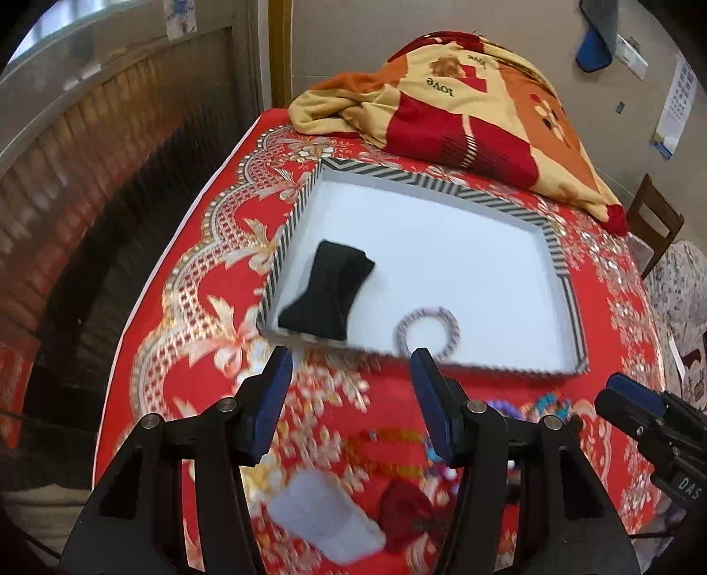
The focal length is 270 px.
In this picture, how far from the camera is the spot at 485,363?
Approximately 22.9 centimeters
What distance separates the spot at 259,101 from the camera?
Approximately 56.2 centimeters
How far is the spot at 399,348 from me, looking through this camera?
Approximately 22.9 centimeters
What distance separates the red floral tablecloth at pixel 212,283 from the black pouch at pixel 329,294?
Approximately 13.0 centimeters
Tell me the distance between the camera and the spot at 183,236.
Approximately 27.3 centimeters
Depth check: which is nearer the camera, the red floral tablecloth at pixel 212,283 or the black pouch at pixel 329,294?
The black pouch
